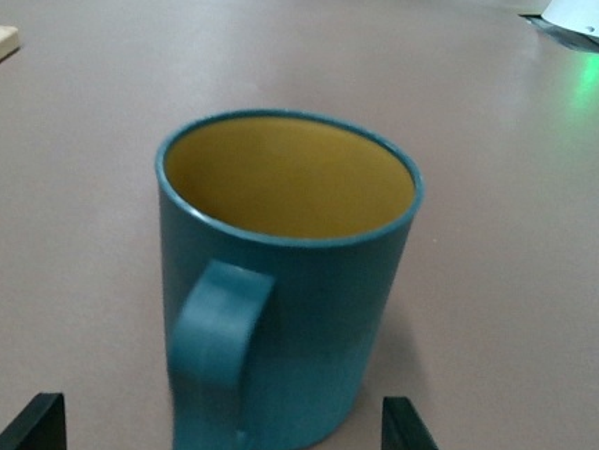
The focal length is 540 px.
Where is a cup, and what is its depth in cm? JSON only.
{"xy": [288, 207], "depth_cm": 21.0}
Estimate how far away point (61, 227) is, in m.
0.28
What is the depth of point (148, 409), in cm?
19.6
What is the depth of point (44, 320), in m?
0.23
